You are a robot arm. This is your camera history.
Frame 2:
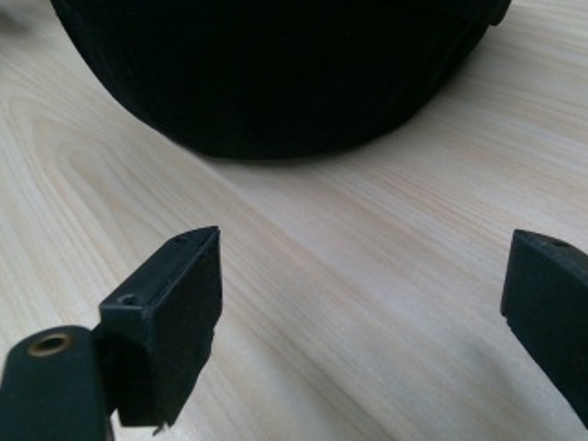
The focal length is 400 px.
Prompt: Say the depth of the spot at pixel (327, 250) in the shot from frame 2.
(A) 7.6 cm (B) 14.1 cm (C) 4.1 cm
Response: (B) 14.1 cm

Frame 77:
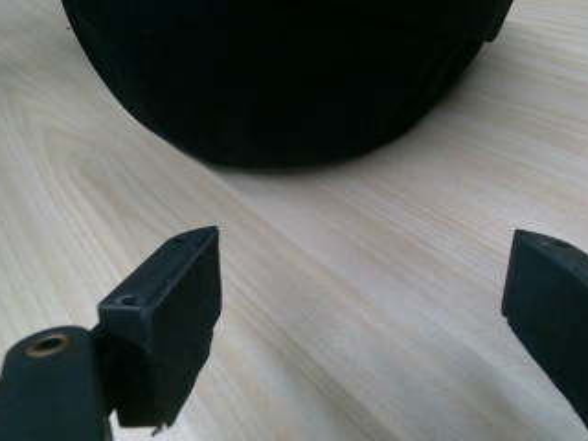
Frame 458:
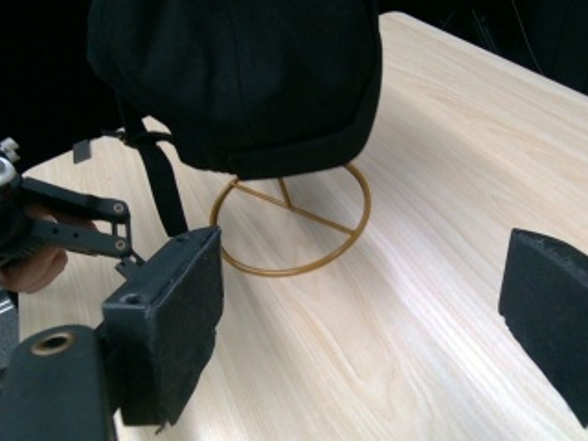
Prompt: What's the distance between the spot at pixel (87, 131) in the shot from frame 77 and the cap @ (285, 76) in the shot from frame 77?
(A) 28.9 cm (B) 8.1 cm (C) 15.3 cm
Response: (C) 15.3 cm

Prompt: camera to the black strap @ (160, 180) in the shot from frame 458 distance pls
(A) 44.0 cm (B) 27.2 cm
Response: (B) 27.2 cm

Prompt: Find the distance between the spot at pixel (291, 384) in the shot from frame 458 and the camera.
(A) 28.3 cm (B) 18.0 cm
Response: (A) 28.3 cm

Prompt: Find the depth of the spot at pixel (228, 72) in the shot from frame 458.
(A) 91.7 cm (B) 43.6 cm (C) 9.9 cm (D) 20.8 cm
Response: (D) 20.8 cm

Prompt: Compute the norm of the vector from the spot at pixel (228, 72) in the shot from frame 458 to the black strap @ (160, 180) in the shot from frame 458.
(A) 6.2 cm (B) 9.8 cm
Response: (B) 9.8 cm

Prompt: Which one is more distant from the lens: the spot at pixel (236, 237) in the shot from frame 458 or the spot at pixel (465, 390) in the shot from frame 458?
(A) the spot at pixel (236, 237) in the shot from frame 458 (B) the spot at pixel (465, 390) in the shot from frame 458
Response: (A) the spot at pixel (236, 237) in the shot from frame 458

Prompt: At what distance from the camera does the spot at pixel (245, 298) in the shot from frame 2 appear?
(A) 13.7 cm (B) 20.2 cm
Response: (A) 13.7 cm

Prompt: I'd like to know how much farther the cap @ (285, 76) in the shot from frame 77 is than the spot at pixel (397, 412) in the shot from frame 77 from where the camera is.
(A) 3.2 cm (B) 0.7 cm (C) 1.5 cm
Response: (A) 3.2 cm

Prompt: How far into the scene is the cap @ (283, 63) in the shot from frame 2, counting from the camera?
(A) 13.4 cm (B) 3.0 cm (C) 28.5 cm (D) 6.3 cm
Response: (A) 13.4 cm

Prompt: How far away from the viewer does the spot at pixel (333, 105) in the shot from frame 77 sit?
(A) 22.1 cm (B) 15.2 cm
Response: (B) 15.2 cm

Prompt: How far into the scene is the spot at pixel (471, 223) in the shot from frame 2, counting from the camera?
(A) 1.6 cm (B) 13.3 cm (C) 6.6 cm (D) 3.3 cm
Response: (B) 13.3 cm

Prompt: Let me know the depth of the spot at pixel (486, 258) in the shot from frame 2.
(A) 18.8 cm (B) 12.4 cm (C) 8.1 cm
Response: (B) 12.4 cm

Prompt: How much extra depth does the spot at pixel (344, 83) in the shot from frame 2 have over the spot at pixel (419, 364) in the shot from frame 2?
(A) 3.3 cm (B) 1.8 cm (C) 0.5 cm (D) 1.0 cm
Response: (A) 3.3 cm

